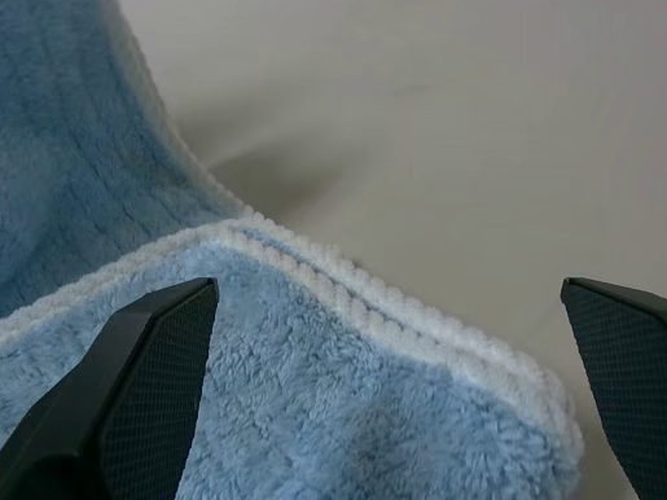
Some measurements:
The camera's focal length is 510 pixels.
1. Depth reading at the surface at (200, 375)? No need to be exact.
92 millimeters or so.
2. If I'm looking through this camera, how far away is the surface at (13, 194)? No need to be exact.
Maybe 166 millimeters.
3. Compute the norm of the vector from the surface at (481, 492) to the surface at (13, 194). No need to be exact.
About 164 millimeters apart.
4. Range to the surface at (293, 147)? No need to be exact.
It's 240 millimeters away.
